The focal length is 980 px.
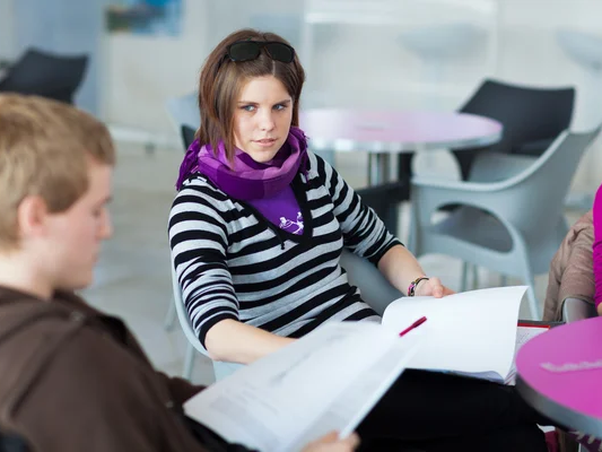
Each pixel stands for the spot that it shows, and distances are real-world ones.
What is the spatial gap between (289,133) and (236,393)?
0.89 metres

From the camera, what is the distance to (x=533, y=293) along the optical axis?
346 centimetres

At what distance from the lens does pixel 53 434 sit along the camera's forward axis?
973 millimetres

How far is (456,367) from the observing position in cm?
161

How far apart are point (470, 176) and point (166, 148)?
13.8ft

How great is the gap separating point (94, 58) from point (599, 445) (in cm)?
720

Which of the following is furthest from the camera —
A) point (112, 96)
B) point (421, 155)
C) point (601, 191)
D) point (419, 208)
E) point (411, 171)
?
point (112, 96)

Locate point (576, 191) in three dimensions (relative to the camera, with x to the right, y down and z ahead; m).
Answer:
(1.74, -0.22, 6.15)

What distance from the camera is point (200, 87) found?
1.97 m

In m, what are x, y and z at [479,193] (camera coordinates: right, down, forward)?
(0.60, -0.11, 3.28)

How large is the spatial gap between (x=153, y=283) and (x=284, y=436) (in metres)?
3.24

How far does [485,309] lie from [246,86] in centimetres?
65

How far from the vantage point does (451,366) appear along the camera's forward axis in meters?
1.61

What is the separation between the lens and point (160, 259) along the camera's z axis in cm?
479

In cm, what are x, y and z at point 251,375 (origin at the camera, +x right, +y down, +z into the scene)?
(-7, 20, 131)

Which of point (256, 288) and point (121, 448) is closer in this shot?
point (121, 448)

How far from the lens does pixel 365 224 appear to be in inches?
85.5

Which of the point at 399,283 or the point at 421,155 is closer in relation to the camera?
the point at 399,283

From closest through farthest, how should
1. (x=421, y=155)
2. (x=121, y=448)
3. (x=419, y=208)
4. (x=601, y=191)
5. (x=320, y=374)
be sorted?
(x=121, y=448)
(x=320, y=374)
(x=601, y=191)
(x=419, y=208)
(x=421, y=155)

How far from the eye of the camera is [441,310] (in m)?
1.70

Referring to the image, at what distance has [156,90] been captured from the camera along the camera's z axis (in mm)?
8117

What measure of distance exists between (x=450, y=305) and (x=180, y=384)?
51 centimetres
